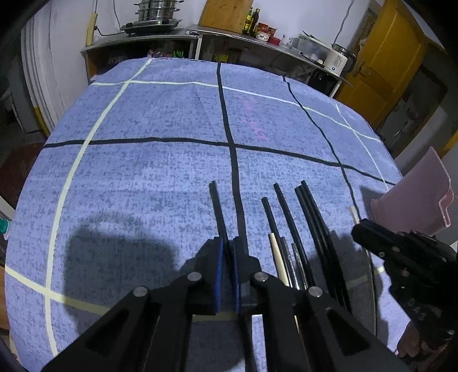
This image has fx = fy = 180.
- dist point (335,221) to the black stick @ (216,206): 131 millimetres
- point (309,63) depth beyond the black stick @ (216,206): 641 millimetres
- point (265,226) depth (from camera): 144 millimetres
